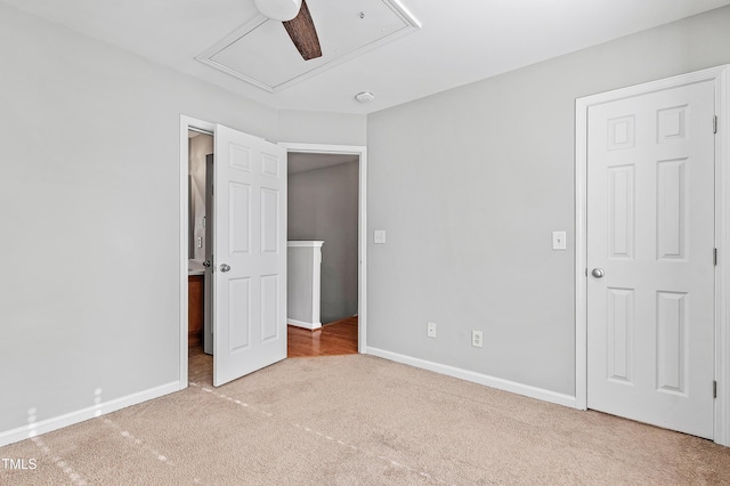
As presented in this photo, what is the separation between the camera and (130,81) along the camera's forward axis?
250cm

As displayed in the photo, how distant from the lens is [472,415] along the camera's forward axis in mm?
2340

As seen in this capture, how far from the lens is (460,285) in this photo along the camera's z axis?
3.04 m

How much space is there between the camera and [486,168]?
289 cm

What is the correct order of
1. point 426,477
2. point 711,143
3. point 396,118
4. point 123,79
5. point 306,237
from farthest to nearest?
point 306,237, point 396,118, point 123,79, point 711,143, point 426,477

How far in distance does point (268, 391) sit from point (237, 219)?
1.37 metres

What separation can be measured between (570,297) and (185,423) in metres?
2.64

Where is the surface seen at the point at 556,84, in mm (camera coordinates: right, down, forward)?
(1350, -1116, 2562)

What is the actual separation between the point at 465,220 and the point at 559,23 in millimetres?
1444

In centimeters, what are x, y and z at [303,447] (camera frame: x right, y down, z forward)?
(-33, 111, 196)

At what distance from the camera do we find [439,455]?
1.90 m

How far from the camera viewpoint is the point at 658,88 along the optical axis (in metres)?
2.19

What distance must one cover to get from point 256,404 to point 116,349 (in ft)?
3.26

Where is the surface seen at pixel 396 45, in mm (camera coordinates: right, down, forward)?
(206, -1300, 2383)

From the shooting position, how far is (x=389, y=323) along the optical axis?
3520 millimetres

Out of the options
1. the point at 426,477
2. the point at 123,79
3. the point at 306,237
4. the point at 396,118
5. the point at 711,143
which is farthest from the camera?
the point at 306,237

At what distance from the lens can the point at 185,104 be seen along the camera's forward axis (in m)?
2.81

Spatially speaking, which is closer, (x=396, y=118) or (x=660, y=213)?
(x=660, y=213)

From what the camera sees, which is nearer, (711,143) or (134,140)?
(711,143)

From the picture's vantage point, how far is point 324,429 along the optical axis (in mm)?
2156

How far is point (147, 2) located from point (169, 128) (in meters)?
0.89

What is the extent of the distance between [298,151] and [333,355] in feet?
6.74

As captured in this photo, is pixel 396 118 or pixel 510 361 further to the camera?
pixel 396 118
